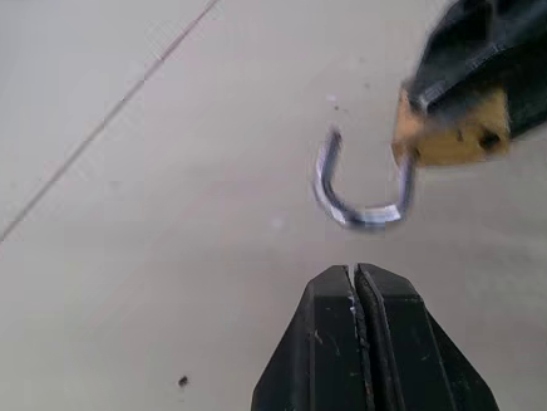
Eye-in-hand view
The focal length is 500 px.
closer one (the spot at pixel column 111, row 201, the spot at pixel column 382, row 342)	The spot at pixel column 382, row 342.
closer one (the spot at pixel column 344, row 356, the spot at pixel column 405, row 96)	The spot at pixel column 344, row 356.
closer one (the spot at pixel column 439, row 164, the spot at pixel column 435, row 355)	The spot at pixel column 435, row 355.
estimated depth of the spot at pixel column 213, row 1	13.0 inches.
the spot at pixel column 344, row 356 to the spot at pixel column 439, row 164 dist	2.3 inches.
